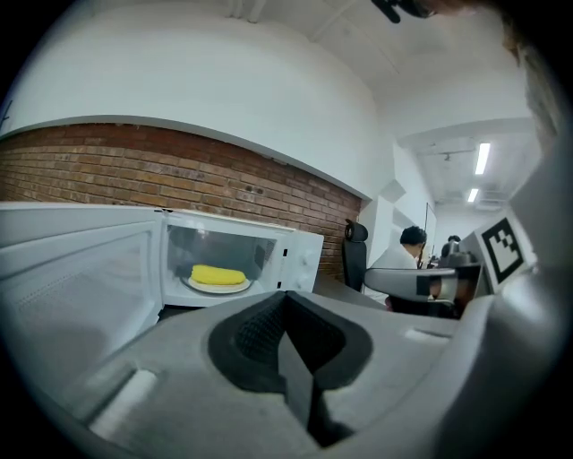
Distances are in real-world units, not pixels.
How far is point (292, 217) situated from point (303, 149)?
18.25 inches

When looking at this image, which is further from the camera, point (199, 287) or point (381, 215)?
point (381, 215)

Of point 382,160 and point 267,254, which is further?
point 382,160

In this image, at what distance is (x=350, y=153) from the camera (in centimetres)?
99.9

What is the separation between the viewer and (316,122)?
813mm

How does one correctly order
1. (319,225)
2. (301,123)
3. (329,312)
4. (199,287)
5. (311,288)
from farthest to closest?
(319,225)
(301,123)
(311,288)
(199,287)
(329,312)

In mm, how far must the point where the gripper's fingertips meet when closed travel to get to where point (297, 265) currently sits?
275

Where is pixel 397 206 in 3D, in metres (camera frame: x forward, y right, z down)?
(1.360, 1.334, -0.261)

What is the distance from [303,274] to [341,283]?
424mm

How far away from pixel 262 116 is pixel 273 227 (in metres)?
0.712

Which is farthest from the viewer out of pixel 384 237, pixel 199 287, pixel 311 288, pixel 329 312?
pixel 384 237

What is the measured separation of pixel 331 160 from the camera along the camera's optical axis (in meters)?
0.907

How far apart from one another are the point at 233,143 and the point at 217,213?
16.34 inches

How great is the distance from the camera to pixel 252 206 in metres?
0.809

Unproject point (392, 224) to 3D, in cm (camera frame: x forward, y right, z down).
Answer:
(134.6, 123.8, -4.2)

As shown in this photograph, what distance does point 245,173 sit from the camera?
76.6cm

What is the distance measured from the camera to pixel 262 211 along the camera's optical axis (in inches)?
33.15

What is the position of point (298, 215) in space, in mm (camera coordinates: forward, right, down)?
(971, 86, -91)

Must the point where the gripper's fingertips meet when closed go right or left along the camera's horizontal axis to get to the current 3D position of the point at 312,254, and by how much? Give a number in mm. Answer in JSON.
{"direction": "right", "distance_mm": 68}

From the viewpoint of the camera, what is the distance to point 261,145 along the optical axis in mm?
674

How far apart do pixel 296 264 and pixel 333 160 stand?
87.3cm

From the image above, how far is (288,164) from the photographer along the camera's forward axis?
88.5 cm

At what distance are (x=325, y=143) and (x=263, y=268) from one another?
933mm

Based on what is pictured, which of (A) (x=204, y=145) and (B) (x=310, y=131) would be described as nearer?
(A) (x=204, y=145)

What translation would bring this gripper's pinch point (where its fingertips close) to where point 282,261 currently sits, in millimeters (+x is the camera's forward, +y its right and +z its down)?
(275, -20, 43)

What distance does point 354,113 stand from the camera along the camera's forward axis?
101.0cm

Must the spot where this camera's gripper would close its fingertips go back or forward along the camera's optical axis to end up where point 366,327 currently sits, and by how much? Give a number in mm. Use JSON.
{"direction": "back", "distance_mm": 57}
